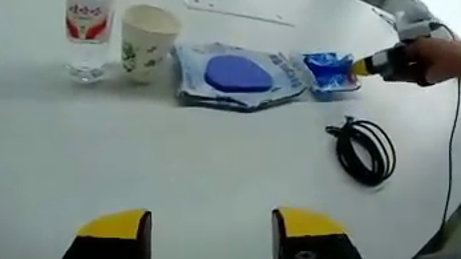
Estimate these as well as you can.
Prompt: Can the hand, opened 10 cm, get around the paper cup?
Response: Yes.

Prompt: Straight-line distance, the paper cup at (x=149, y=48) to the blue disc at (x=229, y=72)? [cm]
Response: 13.5 cm.

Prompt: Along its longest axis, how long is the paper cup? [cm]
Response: 8.9 cm.

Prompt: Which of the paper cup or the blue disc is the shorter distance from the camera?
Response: The paper cup.

